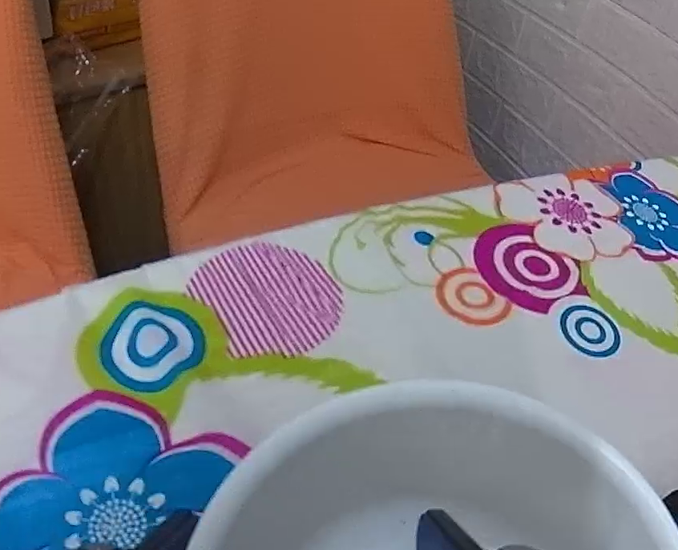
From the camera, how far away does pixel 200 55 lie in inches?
22.40

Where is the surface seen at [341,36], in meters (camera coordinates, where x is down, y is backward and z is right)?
(-0.270, -0.633, 0.004)

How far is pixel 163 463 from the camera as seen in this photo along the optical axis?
165 mm

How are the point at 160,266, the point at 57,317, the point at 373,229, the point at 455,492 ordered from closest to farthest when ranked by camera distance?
the point at 455,492 → the point at 57,317 → the point at 160,266 → the point at 373,229

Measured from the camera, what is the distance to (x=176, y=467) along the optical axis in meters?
0.165

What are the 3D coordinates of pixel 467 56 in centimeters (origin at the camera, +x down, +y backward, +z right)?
(-34.9, -88.2, 20.0)

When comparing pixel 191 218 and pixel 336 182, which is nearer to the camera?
pixel 191 218

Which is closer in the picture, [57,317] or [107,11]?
[57,317]

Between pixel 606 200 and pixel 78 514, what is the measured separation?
279 millimetres

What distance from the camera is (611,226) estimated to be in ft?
0.906

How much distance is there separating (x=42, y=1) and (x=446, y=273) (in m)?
0.741

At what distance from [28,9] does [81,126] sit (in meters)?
0.297

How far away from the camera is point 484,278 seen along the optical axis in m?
0.236

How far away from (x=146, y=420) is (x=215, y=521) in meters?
0.076

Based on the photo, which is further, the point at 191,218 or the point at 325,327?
the point at 191,218

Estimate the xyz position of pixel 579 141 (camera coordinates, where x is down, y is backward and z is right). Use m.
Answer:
(-0.183, -0.722, 0.309)

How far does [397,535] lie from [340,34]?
0.593 meters

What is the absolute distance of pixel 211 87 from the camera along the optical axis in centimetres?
58.9

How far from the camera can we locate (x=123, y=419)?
0.174 metres

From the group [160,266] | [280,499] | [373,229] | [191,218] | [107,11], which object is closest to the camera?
[280,499]

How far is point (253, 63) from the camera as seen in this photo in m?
0.602

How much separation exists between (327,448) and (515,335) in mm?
113

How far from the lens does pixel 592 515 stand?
0.126 m
